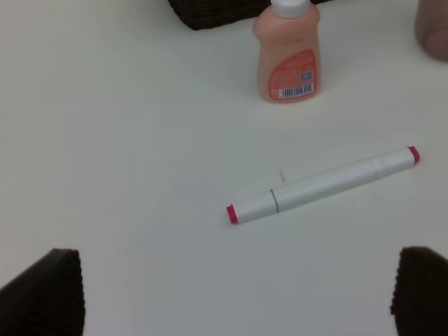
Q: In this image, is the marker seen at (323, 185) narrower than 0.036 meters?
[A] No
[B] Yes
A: B
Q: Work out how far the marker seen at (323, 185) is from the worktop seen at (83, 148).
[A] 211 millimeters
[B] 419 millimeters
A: A
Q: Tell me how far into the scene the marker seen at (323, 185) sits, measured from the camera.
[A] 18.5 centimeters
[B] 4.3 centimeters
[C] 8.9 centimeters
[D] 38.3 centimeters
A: D
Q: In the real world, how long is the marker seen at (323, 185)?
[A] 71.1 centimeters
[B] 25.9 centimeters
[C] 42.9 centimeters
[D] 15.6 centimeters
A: D
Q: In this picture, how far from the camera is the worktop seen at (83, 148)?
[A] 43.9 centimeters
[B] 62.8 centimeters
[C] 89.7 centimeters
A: A
